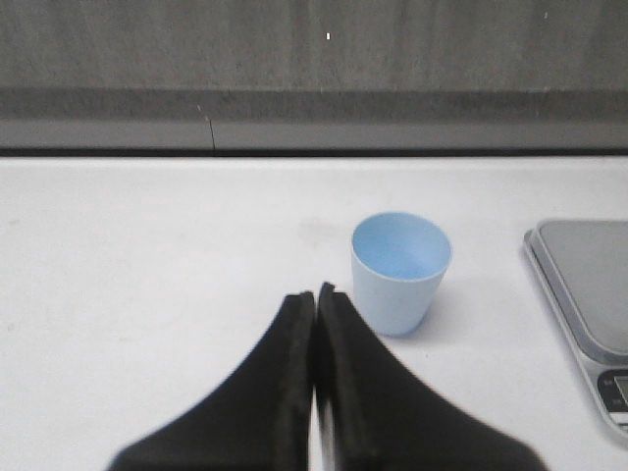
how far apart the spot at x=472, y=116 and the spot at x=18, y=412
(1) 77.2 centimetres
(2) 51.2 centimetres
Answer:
(2) 51.2 centimetres
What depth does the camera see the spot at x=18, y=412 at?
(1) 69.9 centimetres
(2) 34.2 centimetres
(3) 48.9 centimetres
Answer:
(2) 34.2 centimetres
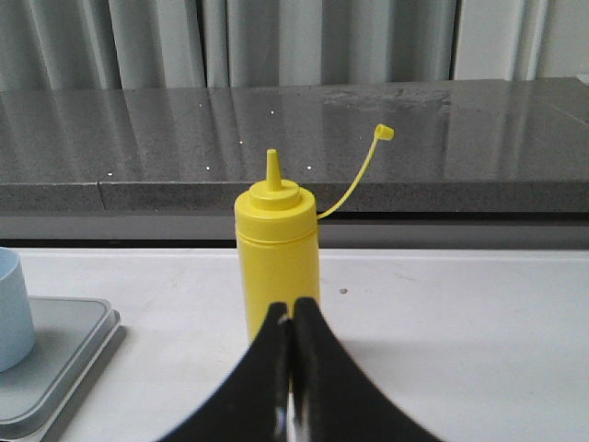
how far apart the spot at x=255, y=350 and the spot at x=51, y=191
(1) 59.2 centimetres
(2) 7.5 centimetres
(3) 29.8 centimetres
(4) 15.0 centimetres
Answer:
(1) 59.2 centimetres
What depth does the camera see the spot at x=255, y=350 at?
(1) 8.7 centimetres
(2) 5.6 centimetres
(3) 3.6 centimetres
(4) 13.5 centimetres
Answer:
(1) 8.7 centimetres
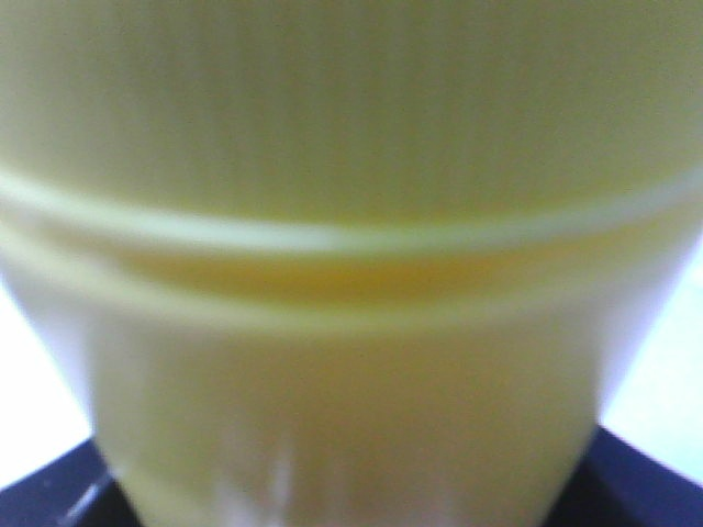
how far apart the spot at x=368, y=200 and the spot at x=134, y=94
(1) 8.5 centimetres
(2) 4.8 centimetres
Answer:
(2) 4.8 centimetres
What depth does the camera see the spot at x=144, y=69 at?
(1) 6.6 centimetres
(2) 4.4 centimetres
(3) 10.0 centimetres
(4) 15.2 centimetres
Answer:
(3) 10.0 centimetres
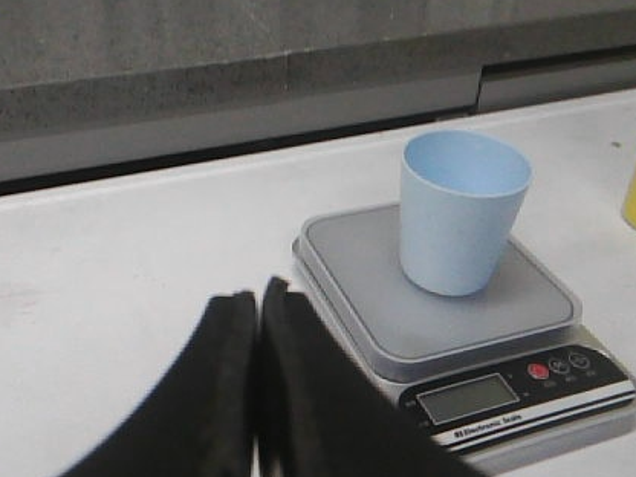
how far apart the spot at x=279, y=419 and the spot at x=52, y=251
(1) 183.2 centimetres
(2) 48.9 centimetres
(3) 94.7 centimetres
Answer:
(2) 48.9 centimetres
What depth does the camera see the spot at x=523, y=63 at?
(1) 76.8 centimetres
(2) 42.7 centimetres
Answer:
(1) 76.8 centimetres
